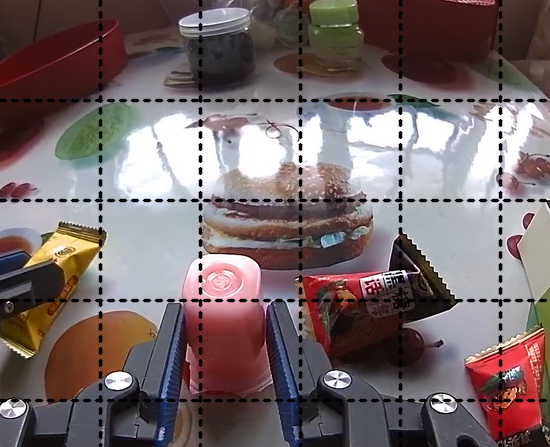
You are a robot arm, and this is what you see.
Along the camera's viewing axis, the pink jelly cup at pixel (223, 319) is 101 millimetres out.
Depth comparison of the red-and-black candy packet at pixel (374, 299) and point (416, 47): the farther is point (416, 47).
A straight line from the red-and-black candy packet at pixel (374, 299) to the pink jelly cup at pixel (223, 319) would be 64 millimetres long.
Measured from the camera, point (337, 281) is 145 millimetres away.
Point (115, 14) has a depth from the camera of 478 millimetres.
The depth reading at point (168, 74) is 341 millimetres.
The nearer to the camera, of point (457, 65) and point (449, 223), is point (449, 223).
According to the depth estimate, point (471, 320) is 142 millimetres from the camera.
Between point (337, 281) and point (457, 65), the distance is 323 millimetres.
